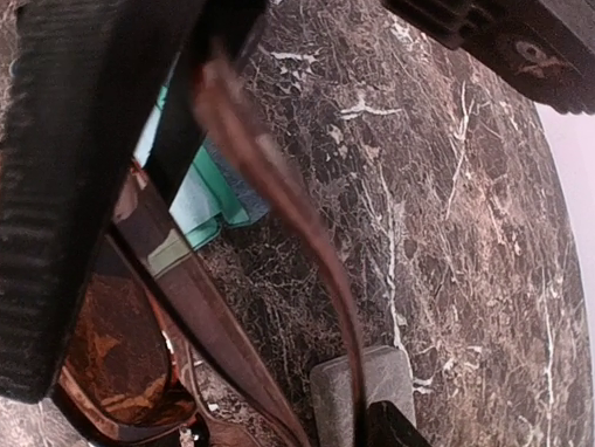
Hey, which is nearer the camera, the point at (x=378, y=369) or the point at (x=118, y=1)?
the point at (x=118, y=1)

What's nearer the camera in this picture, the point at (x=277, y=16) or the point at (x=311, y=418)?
the point at (x=311, y=418)

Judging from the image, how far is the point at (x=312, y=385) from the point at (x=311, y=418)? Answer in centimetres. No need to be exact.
3 centimetres

